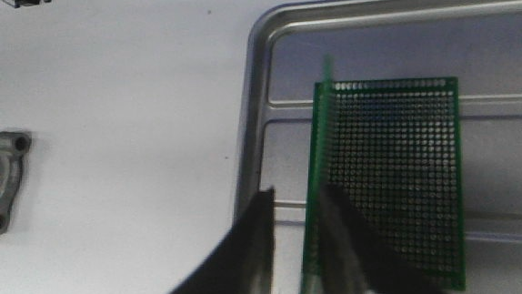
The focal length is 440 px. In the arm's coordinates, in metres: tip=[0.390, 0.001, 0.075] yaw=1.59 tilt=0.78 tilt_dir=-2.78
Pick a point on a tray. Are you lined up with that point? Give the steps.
Tray: at (506, 35)
Going straight down, the gripper lands at: (348, 235)
Gap right in the image ≈ 0.068 m
Gap up in the image ≈ 0.072 m
Image right, in the arm's axes = (cos(yaw), sin(yaw)) = (cos(1.59), sin(1.59)) = (-0.019, 1.000)
Image up, in the arm's axes = (-sin(yaw), cos(yaw)) = (-1.000, -0.019)
Move = gap right × image right + gap up × image up = 0.068 × (-0.019, 1.000) + 0.072 × (-1.000, -0.019) = (-0.073, 0.067) m
Target = tip + move = (0.390, 0.001) + (-0.073, 0.067) = (0.317, 0.068) m
Length of the move = √((-0.073)² + 0.067²) = 0.099 m
Lined up (within 0.02 m)? 0.099 ≥ 0.02, so no
